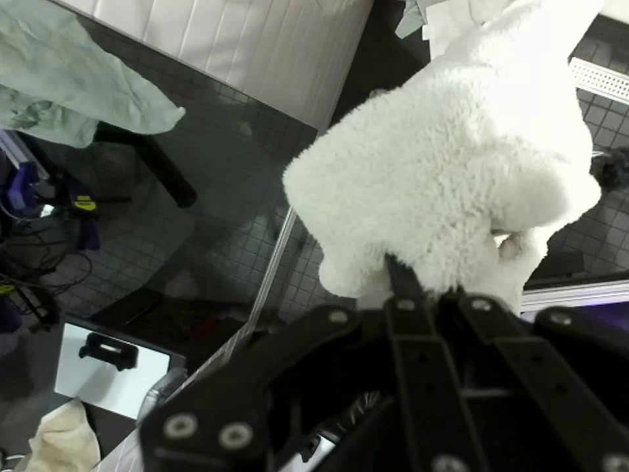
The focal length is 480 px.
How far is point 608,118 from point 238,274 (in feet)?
4.03

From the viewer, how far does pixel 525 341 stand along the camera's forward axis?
10.2 centimetres

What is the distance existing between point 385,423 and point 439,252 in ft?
0.22

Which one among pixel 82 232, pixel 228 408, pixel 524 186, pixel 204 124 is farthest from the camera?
pixel 204 124

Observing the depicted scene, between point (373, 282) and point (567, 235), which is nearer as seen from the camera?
point (373, 282)

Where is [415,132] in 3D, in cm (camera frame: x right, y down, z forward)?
(3.3, -3.4, 15.5)

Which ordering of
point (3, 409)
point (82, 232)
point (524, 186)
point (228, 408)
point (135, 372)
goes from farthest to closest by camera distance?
point (3, 409)
point (135, 372)
point (82, 232)
point (524, 186)
point (228, 408)

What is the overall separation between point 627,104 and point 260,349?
5.089ft

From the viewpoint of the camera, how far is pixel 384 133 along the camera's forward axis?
0.16 meters

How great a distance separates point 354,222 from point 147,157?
1546mm

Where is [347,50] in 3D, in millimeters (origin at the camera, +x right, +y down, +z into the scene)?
(96, -532, 1378)

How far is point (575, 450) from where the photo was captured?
0.07m

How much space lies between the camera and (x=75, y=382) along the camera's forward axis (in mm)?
1284

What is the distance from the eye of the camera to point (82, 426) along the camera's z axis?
1.31m

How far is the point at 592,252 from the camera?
1391 mm

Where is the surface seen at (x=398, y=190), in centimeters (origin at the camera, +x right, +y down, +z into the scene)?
(2.7, -1.5, 15.4)

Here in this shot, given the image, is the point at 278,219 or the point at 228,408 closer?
the point at 228,408

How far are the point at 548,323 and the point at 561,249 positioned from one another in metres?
1.44

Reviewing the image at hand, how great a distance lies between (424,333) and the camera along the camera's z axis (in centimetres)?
11.1

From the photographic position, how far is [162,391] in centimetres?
106.1

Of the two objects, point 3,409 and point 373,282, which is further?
point 3,409

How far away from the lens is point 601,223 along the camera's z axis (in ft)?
4.51

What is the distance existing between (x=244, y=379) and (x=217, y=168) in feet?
5.22
